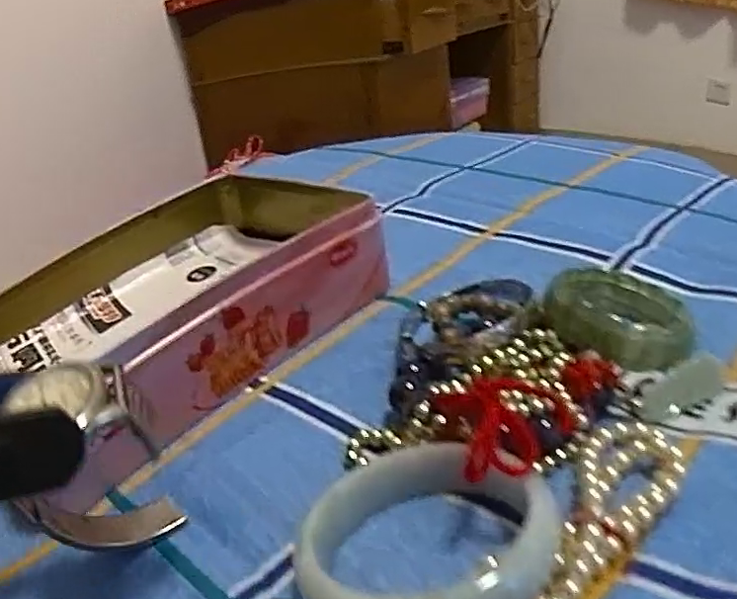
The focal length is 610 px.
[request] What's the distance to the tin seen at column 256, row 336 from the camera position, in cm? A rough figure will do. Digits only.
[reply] 25
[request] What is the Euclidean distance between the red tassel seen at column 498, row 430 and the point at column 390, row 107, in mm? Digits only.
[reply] 1245
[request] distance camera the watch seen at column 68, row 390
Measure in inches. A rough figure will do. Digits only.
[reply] 6
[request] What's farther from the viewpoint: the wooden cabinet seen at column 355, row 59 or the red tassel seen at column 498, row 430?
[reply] wooden cabinet
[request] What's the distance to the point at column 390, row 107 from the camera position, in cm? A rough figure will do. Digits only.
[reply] 131
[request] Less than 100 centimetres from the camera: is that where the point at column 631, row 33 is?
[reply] no
